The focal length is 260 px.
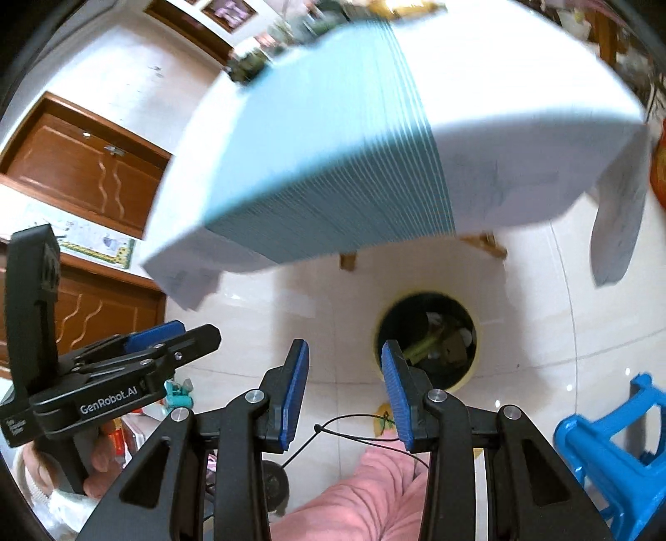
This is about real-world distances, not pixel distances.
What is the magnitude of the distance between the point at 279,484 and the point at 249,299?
84.6 cm

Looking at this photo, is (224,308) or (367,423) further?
(224,308)

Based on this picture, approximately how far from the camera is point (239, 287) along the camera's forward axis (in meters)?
1.187

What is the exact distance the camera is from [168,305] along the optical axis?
1.605 meters

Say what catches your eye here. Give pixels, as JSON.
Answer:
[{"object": "blue plastic stool", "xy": [615, 449]}]

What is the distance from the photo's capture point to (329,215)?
0.786 ft

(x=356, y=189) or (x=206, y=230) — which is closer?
(x=356, y=189)

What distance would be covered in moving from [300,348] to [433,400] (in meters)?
0.059

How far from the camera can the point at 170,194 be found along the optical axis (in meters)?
0.338

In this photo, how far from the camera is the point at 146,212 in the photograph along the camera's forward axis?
5.950 feet

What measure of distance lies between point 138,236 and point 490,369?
2.598m

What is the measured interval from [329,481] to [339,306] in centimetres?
70.1

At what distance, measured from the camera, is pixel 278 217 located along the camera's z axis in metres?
0.242

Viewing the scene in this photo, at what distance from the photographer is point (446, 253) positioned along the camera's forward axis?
73.4 cm

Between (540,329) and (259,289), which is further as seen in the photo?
(259,289)

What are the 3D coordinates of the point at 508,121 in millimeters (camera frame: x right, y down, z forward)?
(116, -114, 125)

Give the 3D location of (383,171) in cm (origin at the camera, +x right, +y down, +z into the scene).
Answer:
(3.2, -8.7, 18.5)

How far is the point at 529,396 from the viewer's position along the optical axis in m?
0.519
